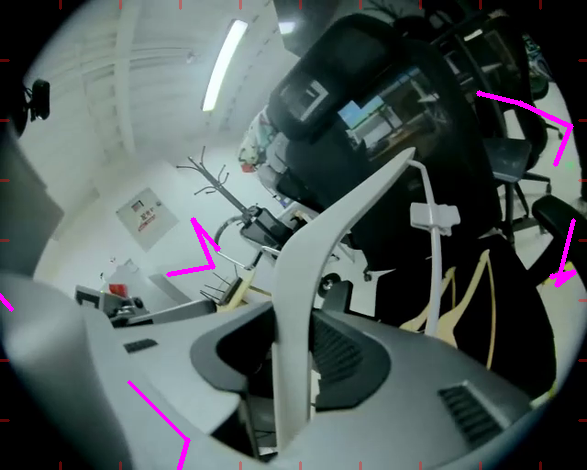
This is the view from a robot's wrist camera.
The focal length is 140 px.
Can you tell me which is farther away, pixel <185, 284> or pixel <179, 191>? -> Pixel <179, 191> is farther.
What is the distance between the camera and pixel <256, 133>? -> Close to 0.5 meters.
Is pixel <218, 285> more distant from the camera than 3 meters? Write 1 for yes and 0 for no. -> 0
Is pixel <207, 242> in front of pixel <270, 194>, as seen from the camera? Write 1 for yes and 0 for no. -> 1
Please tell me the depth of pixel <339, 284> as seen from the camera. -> 0.4 meters.
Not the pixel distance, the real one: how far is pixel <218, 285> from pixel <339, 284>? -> That's roughly 1.4 meters.
